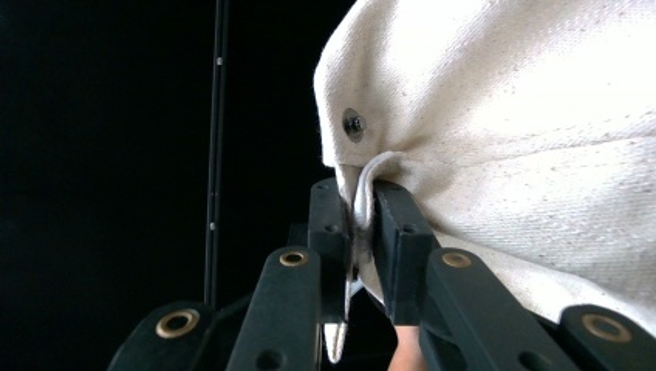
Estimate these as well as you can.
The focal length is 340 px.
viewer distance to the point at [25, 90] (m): 0.974
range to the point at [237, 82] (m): 1.139
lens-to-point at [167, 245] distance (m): 1.149
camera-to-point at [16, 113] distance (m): 0.976
